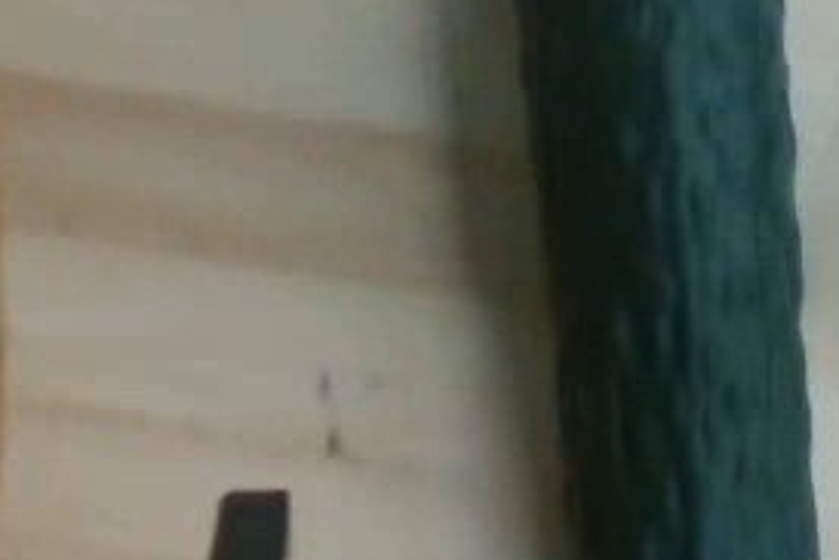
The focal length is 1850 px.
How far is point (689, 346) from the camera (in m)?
0.25
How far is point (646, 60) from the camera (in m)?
0.26
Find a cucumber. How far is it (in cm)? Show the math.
Location: (665, 183)
Opposite edges: (537, 169), (794, 146)
Apparent size = √((794 − 537)² + (169 − 146)²) = 258 px
Real size ≈ 3.6 cm
Depth = focal length × real size ÷ apparent size = 1850 × 3.6 ÷ 258 = 25.8 cm
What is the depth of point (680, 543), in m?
0.25
